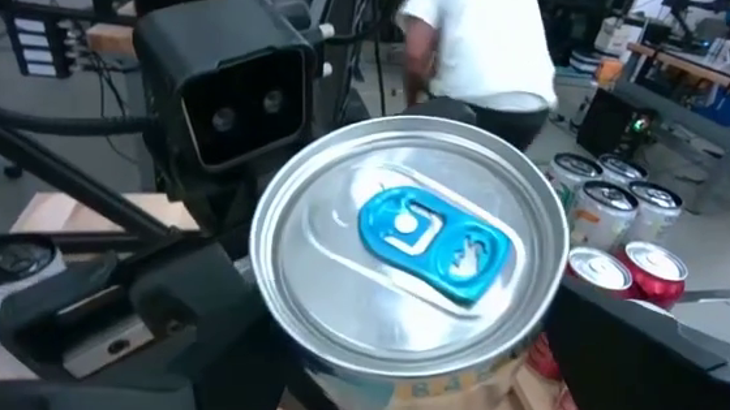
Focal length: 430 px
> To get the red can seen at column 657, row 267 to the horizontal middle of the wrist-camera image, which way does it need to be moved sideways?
left
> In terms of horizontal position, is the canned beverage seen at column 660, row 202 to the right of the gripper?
yes
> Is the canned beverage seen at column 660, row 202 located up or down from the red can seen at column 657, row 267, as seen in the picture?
up
